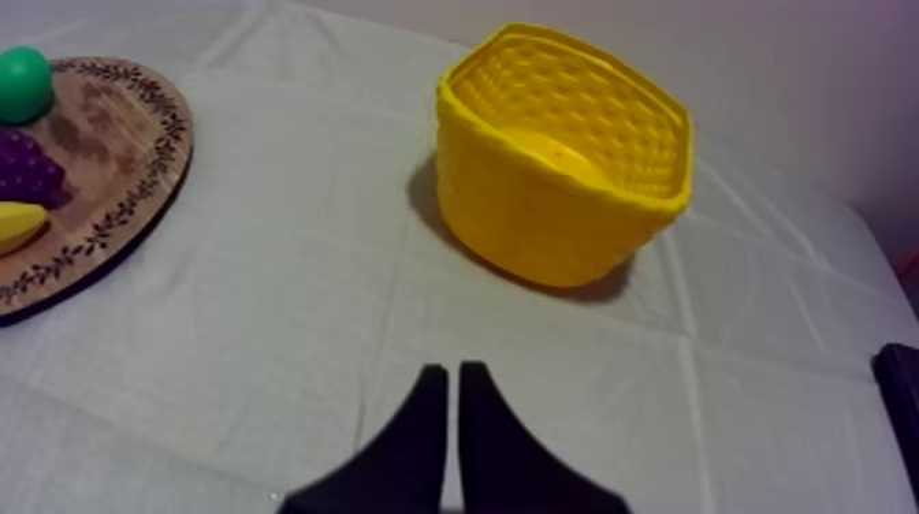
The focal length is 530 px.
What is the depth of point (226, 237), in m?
0.319
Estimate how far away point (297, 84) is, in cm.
45.5
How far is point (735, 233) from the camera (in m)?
0.511
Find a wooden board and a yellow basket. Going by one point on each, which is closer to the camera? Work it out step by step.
Wooden board: at (112, 133), depth ~ 34.3 cm
Yellow basket: at (566, 134), depth ~ 49.2 cm
Depths: 34.3 < 49.2
Closer: wooden board
